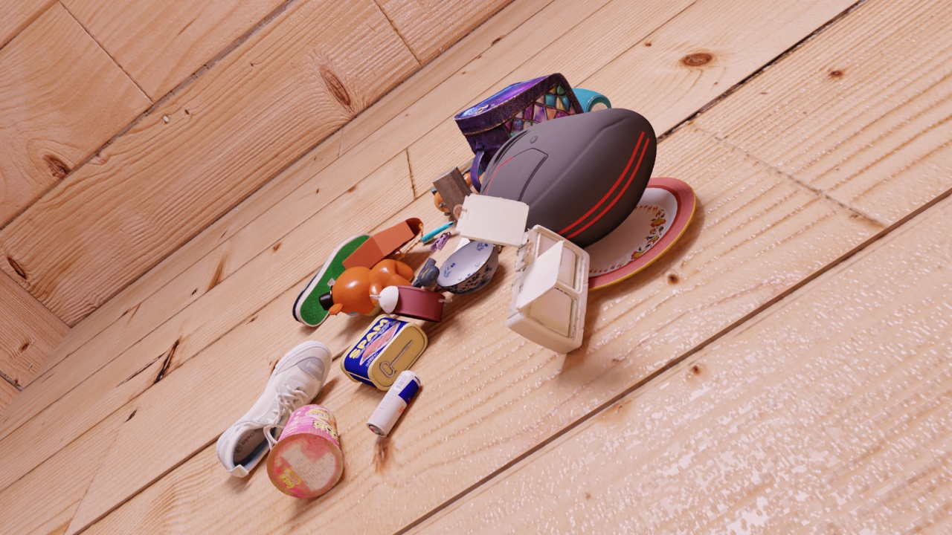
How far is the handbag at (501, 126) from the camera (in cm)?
115.4
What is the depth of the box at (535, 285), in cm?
78.3
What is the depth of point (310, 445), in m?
0.89
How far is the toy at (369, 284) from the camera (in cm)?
124.1
